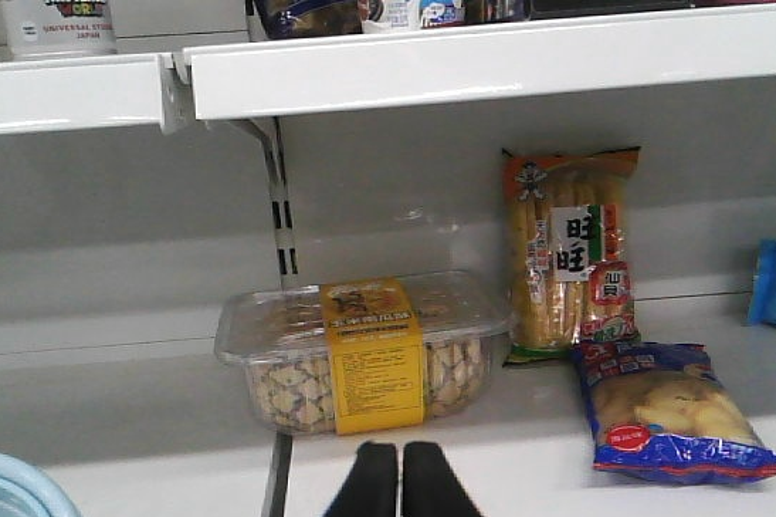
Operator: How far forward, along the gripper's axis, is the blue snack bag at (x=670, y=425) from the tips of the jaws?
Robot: Approximately 0.321 metres
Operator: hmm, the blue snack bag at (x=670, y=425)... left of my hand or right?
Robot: Right
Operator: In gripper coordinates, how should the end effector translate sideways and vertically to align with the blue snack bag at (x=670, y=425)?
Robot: Right: 0.186 metres / down: 0.169 metres
